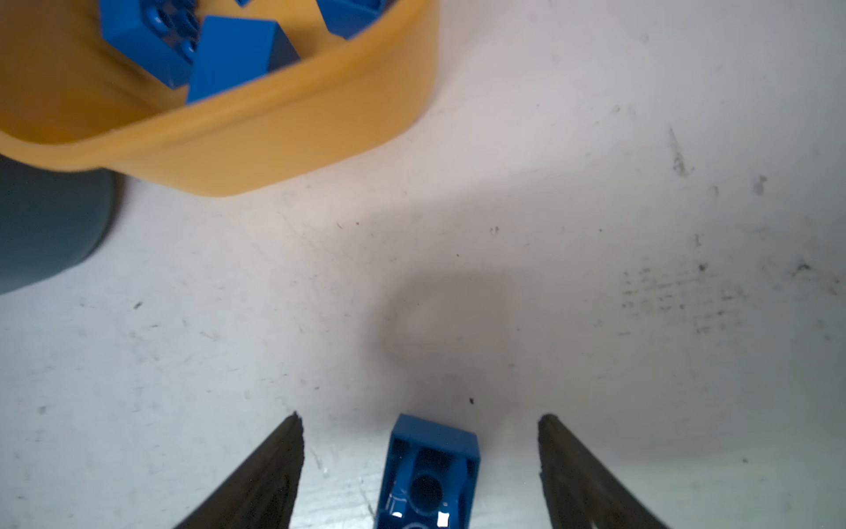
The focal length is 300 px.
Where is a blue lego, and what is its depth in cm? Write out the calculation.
Location: (433, 452)
Edge pixels: (384, 470), (475, 487)
Size in pixels = √((475 - 384)² + (487 - 470)²) = 93 px
True size ≈ 3.2 cm
Depth = focal length × true size / size in pixels = 300 × 3.2 / 93 = 10.3 cm
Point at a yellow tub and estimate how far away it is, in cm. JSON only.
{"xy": [89, 113], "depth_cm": 11.9}
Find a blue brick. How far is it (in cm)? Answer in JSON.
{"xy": [145, 28], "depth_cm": 12.6}
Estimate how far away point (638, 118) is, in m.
0.132
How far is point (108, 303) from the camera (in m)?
0.147
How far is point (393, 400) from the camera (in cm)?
12.7
